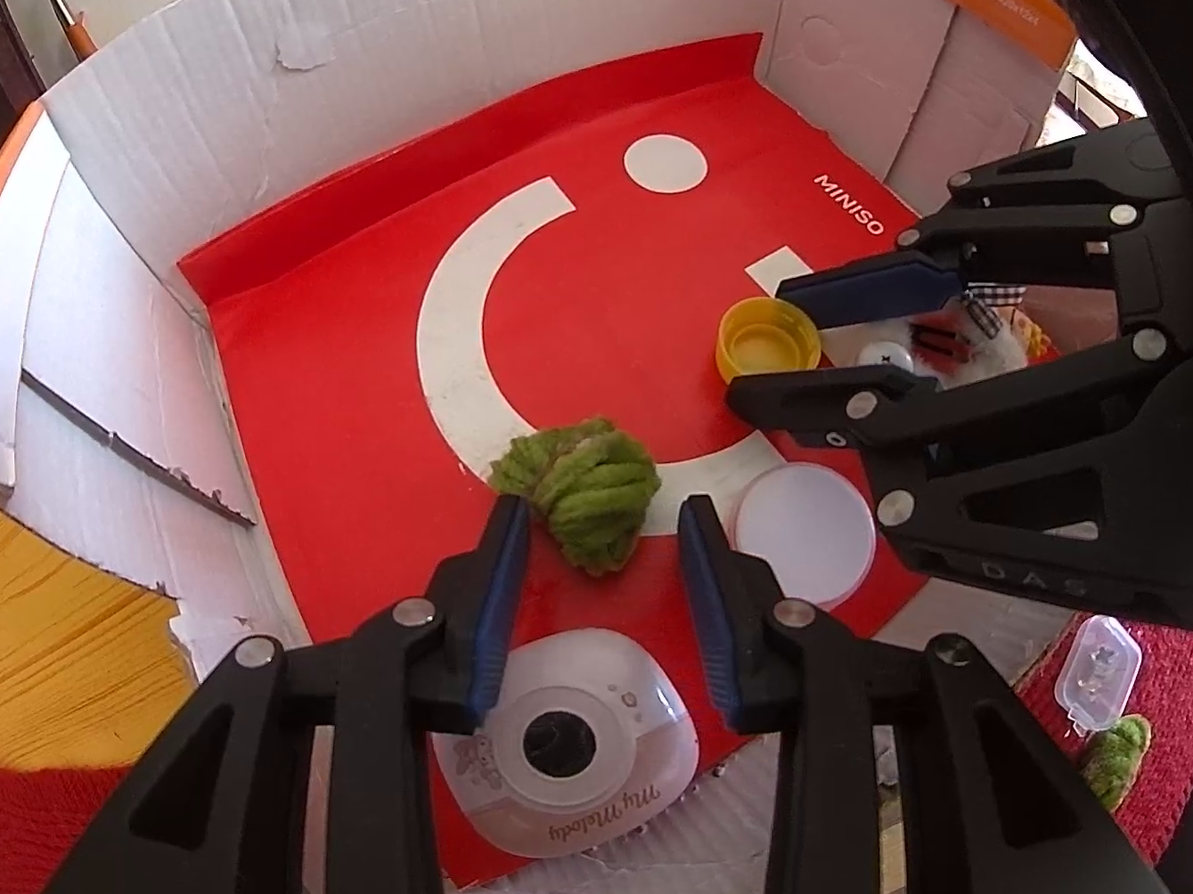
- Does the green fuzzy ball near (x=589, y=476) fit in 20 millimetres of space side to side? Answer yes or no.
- no
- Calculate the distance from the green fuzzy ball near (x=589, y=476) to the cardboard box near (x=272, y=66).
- around 144 millimetres
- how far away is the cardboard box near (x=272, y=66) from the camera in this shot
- around 118 millimetres
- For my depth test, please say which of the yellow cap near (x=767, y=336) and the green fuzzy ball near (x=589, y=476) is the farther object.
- the yellow cap
